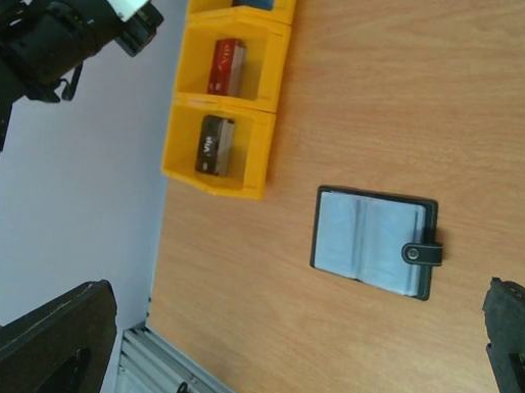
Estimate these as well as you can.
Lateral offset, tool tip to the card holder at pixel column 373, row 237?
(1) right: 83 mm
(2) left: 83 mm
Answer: 1
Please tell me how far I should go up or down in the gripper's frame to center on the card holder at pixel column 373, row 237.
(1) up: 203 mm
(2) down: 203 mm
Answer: 2
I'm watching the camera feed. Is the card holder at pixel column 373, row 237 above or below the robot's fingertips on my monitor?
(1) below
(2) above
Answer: 2
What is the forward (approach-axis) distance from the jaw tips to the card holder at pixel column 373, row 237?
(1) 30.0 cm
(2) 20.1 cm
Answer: 1
